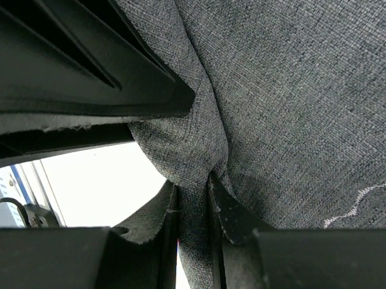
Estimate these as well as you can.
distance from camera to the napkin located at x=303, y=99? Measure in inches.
4.3 inches or so.
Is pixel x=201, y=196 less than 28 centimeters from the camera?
yes
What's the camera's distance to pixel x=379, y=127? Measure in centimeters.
Depth: 9.9 centimeters.
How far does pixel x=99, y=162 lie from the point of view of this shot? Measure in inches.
Somewhere near 8.6 inches.
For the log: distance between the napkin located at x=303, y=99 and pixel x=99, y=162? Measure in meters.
That's roughly 0.164 meters.
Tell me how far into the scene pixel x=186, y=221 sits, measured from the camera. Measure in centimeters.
Approximately 13.0 centimeters.
